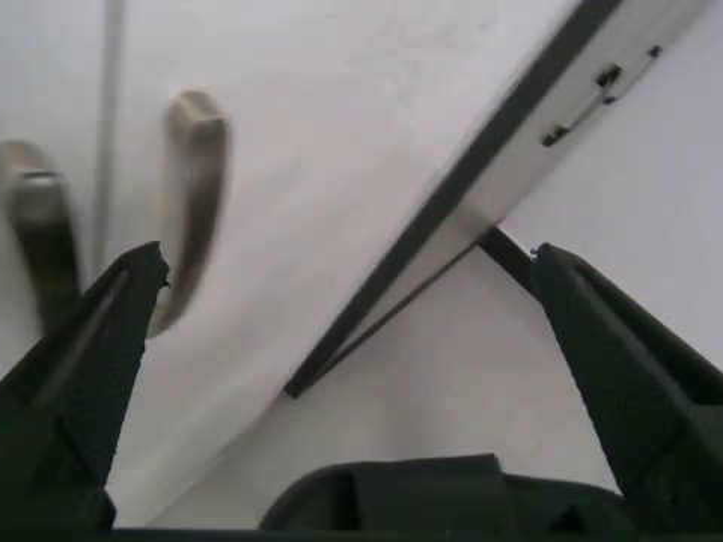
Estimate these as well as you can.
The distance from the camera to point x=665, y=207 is 914 mm.
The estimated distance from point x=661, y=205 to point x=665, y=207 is 5 mm.
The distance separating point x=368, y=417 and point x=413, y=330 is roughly 204 mm.
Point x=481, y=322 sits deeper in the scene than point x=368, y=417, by 211 mm.
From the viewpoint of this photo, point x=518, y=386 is 982 mm away.
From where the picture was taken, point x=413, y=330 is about 945 mm away.
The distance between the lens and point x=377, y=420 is 820 mm.
